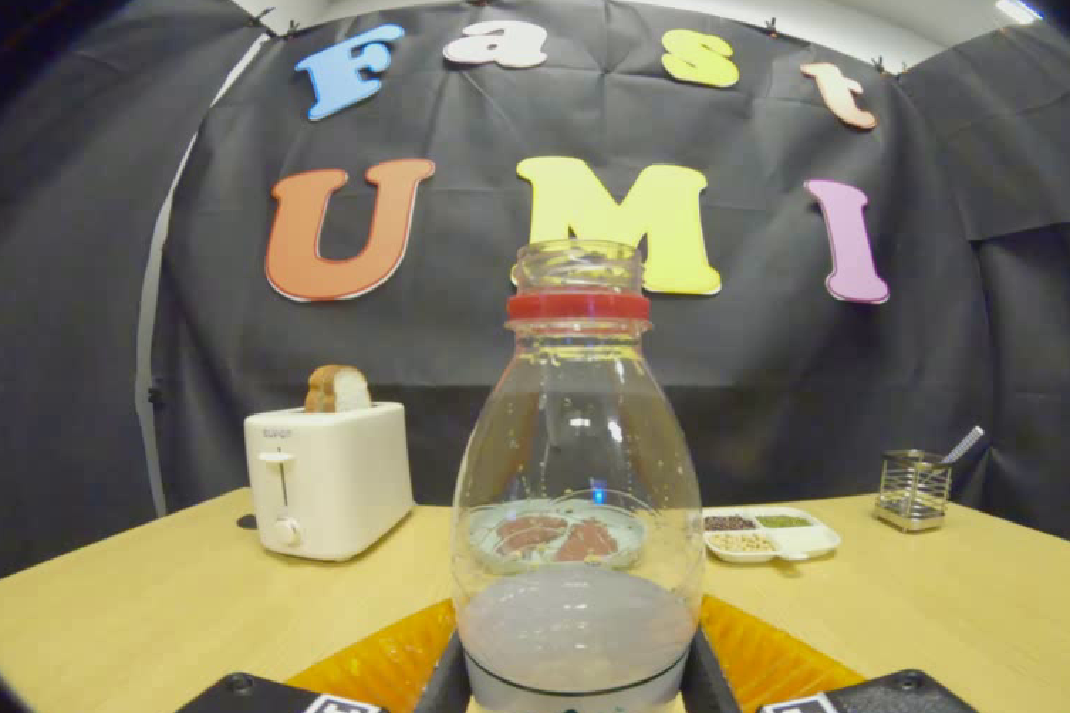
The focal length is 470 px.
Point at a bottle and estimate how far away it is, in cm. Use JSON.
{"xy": [577, 490], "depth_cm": 9.2}
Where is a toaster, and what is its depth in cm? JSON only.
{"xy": [324, 458], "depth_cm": 37.2}
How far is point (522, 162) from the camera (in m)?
0.66
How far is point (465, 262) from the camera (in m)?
0.65
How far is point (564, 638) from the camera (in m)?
0.09
